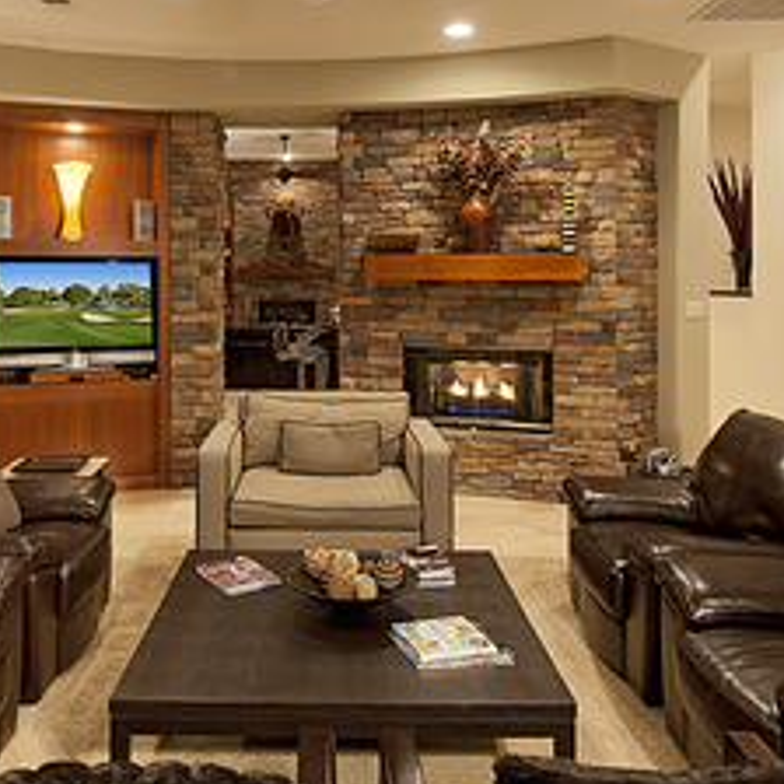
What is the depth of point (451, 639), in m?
2.74
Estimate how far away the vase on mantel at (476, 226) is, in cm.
667.4
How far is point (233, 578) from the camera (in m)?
3.40
